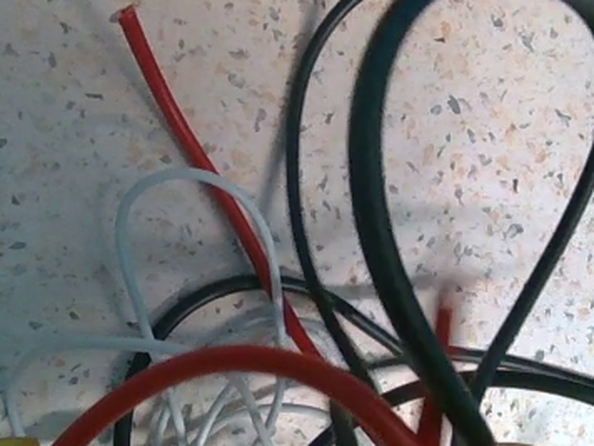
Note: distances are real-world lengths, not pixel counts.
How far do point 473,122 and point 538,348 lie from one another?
0.066 metres

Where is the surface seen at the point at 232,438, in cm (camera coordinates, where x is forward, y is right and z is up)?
(13.5, -1.4, -4.5)

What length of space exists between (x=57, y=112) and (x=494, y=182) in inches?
4.34

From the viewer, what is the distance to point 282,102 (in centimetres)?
13.9

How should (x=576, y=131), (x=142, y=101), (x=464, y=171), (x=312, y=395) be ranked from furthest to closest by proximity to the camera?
(x=576, y=131)
(x=464, y=171)
(x=312, y=395)
(x=142, y=101)

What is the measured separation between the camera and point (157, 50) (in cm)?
12.4

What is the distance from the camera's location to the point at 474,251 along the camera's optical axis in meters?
0.169

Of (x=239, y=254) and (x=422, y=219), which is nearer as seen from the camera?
(x=239, y=254)

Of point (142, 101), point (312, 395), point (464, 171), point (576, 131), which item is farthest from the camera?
point (576, 131)

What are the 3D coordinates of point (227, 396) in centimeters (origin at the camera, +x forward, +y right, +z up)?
(13.4, -1.5, -3.6)

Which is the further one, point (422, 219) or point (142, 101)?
point (422, 219)

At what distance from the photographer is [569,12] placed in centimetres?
18.4

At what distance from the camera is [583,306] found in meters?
0.192

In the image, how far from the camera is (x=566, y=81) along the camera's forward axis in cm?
18.5

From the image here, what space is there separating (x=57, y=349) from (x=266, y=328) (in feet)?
0.142

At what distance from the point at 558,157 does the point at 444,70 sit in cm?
4.6

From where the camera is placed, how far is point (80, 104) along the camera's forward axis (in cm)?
11.7

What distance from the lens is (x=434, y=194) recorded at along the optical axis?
16.1 cm

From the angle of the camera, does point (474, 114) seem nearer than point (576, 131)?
Yes

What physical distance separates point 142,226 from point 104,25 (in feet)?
0.125

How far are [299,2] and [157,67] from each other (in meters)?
0.036

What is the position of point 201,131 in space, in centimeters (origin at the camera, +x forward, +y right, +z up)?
(12.9, -1.9, 1.8)

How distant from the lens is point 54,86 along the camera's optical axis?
115 millimetres
